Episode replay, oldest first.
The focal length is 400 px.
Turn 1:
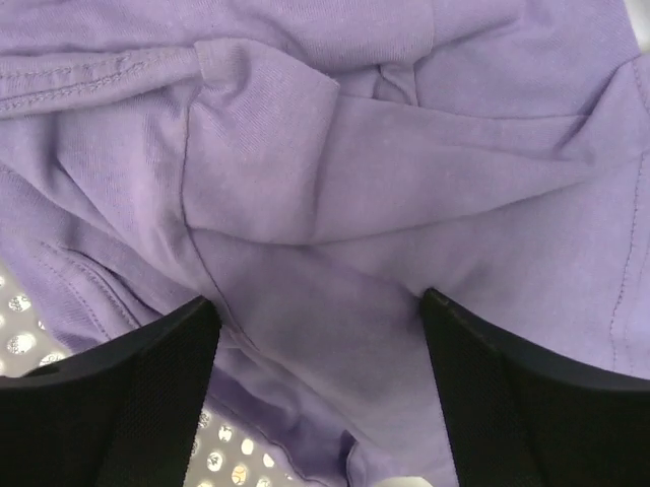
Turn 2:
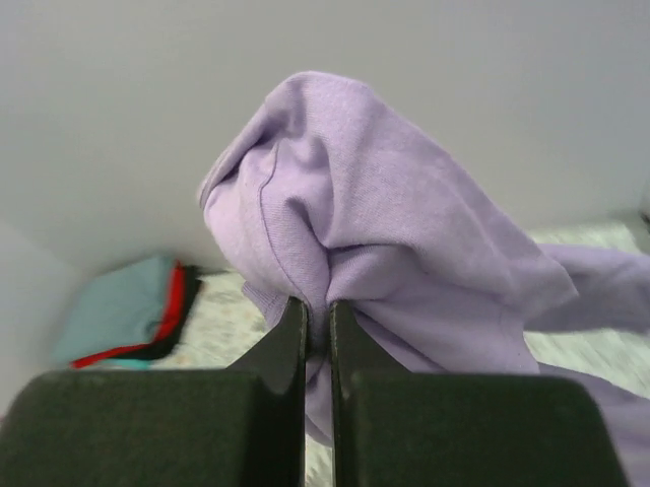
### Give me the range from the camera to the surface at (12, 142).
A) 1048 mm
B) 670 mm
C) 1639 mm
B)

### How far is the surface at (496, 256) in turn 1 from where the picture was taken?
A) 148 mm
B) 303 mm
A)

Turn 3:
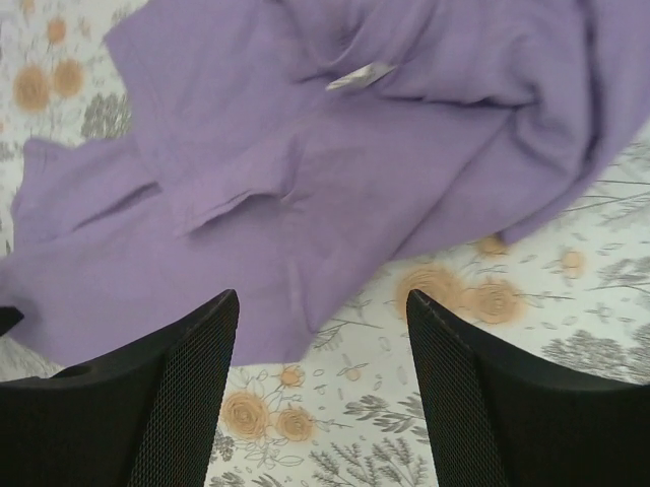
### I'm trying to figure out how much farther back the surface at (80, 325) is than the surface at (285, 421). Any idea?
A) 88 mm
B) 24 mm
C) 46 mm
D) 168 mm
C)

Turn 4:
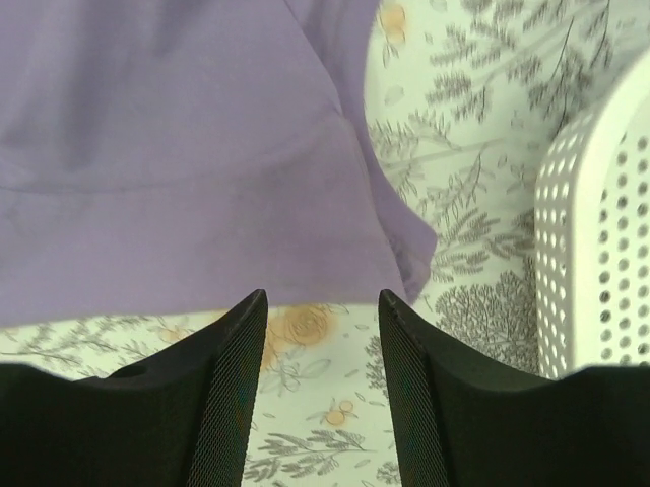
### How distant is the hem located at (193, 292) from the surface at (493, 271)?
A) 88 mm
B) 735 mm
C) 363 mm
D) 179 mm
D)

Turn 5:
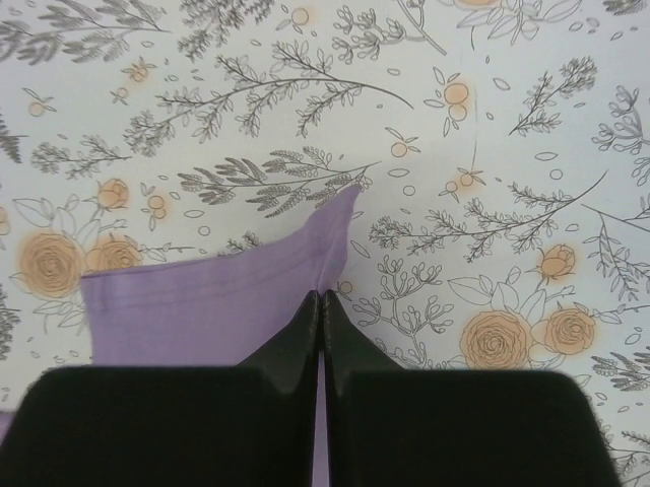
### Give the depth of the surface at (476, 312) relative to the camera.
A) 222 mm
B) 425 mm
A)

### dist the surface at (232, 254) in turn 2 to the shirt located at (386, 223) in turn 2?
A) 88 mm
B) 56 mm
B)

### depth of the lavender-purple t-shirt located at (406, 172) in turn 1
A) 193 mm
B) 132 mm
B)

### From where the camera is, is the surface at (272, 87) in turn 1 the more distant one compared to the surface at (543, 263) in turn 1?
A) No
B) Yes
A)

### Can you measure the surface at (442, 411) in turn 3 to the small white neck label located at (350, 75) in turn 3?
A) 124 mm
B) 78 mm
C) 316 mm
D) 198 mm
D)

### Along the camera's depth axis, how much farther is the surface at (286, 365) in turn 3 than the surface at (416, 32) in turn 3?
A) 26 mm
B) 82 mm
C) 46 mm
B)

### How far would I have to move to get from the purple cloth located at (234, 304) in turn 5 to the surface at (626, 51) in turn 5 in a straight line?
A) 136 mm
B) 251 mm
B)

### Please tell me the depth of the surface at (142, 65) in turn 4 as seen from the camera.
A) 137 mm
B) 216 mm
B)

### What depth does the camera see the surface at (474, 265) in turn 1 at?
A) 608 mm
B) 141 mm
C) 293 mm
B)

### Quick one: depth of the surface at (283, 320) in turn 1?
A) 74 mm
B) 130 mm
B)

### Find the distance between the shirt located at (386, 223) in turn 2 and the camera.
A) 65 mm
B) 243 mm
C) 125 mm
C)

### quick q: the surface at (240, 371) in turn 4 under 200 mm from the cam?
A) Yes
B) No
A)

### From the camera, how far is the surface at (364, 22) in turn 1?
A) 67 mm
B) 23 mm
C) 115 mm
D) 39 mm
C)

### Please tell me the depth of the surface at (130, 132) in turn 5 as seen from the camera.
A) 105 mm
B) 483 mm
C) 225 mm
C)

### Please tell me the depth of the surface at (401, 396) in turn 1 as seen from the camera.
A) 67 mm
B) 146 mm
B)

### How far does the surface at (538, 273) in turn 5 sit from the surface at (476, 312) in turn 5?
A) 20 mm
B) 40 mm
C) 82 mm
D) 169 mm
B)

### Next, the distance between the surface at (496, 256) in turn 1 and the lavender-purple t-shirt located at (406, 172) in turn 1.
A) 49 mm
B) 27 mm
A)

